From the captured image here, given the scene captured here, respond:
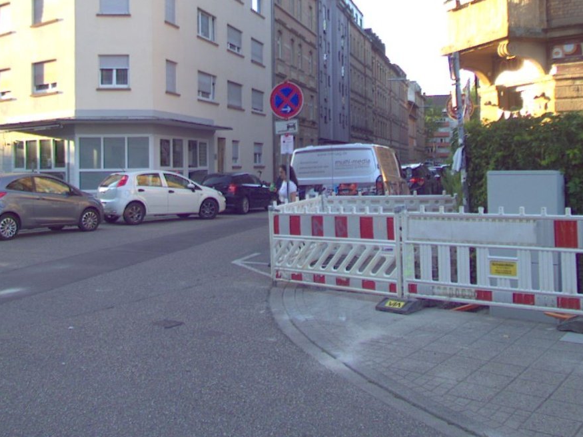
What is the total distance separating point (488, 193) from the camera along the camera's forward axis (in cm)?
823

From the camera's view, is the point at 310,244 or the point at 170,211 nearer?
the point at 310,244

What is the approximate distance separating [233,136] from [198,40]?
5.92 m

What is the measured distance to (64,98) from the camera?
969 inches

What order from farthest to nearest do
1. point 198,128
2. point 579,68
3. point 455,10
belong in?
point 198,128 > point 455,10 > point 579,68

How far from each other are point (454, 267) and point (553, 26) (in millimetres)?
7717

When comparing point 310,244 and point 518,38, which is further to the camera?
point 518,38

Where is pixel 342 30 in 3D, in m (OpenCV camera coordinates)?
(4.62, -16.82, 60.73)

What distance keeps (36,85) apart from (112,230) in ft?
37.8

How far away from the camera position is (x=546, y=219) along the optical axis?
659 cm

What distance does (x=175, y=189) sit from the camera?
19.1m

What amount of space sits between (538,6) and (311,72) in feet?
118

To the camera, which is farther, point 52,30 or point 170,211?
point 52,30

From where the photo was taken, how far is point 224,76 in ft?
105

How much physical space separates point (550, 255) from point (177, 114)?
21.3 metres

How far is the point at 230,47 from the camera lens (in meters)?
34.8

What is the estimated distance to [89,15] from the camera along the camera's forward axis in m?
24.1

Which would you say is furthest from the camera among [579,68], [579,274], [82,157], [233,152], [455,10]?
[233,152]

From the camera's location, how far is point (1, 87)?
2742 centimetres

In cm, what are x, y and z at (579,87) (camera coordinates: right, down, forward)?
(589, -264, 1405)

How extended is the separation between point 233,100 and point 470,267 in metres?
26.6

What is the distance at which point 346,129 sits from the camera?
205 ft

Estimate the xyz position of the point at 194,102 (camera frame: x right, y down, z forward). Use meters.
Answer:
(-4.24, -4.95, 28.56)
